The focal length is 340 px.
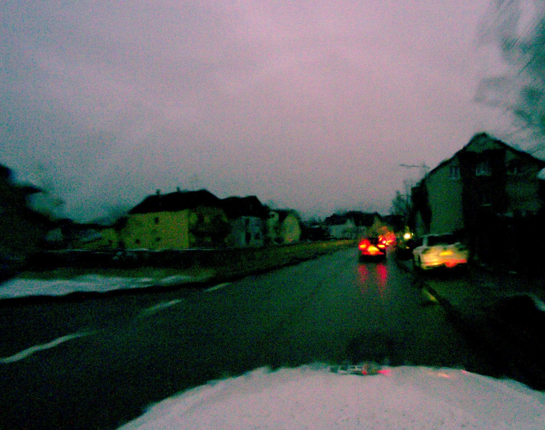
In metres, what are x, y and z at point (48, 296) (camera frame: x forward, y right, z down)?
(10.11, -5.46, 2.08)

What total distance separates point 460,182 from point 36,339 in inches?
1259

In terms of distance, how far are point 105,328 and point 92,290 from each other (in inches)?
178

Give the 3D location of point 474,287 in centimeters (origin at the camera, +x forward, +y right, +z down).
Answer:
(856, 564, 200)

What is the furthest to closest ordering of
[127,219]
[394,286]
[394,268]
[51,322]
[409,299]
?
1. [127,219]
2. [394,268]
3. [394,286]
4. [409,299]
5. [51,322]

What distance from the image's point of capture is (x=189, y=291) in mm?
10502

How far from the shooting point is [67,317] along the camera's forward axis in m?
7.84

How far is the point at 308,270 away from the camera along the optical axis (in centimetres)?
1629

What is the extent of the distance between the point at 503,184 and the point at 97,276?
1351 centimetres

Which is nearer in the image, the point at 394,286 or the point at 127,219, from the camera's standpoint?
the point at 394,286

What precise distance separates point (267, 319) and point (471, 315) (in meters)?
3.88

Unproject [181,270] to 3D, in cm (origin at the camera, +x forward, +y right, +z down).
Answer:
(1368, -322, 205)

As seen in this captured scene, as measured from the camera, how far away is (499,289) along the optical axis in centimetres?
797

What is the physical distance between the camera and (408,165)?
3128 centimetres

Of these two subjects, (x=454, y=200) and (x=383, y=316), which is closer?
(x=383, y=316)

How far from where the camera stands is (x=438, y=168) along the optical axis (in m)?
30.6

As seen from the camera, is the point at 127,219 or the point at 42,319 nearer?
the point at 42,319

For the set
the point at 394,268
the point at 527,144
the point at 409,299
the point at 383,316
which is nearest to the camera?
the point at 527,144

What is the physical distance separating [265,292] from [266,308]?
2214 mm

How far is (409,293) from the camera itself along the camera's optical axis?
29.0 feet

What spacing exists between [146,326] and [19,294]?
590 cm

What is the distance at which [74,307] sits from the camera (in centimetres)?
881

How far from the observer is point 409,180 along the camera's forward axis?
23.7 metres
